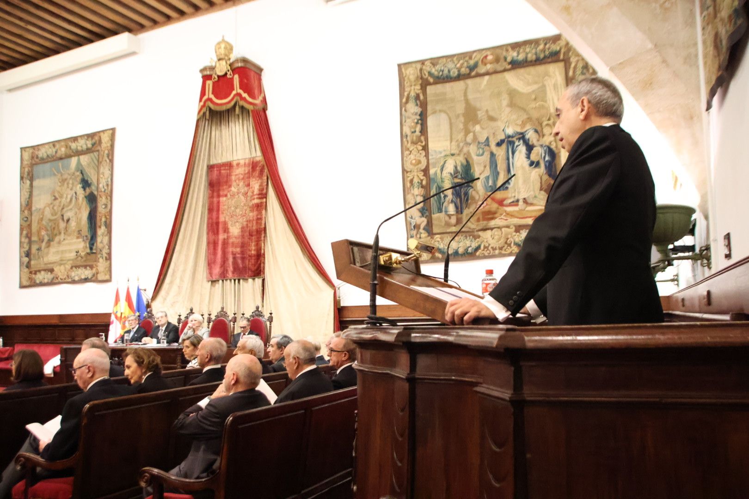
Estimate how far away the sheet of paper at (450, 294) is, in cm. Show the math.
Endpoints: (410, 285), (480, 299)
Physical size ≈ 21.2 cm
Apparent size = sqrt((480 - 410)^2 + (299 - 285)^2) = 71 px
Focal length ≈ 610 px
Distance = focal length * physical size / apparent size = 610 * 21.2 / 71 = 182.1 cm
